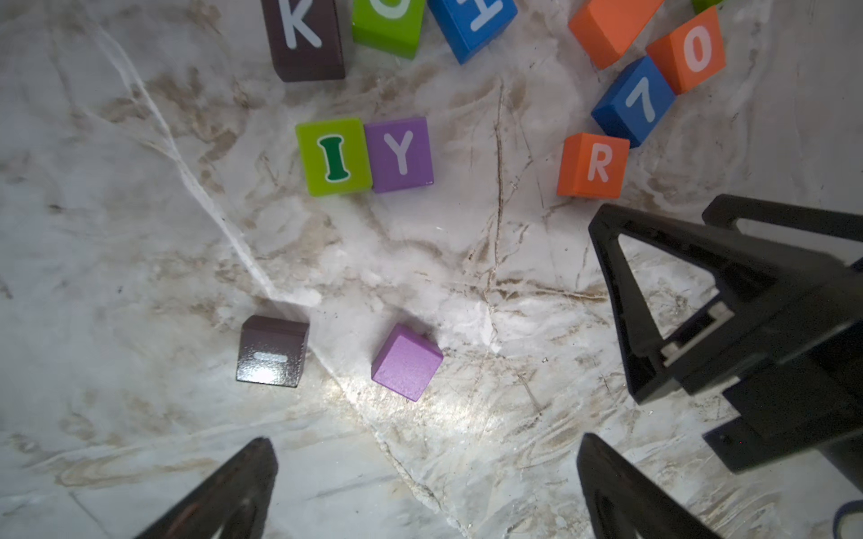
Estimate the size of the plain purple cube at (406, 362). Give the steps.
Physical span ≈ 3.3 cm
Edge pixels: (390, 389), (423, 335)
Span in pixels = √((423 − 390)² + (389 − 335)²) = 63 px
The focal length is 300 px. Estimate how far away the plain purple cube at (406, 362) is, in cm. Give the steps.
Depth = focal length × physical span / span in pixels = 300 × 3.3 / 63 = 15.7 cm
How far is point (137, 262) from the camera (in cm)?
14.6
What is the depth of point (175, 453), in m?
0.17
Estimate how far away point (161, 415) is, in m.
0.16
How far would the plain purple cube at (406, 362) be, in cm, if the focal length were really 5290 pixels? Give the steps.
Depth = focal length × physical span / span in pixels = 5290 × 3.3 / 63 = 277.1 cm
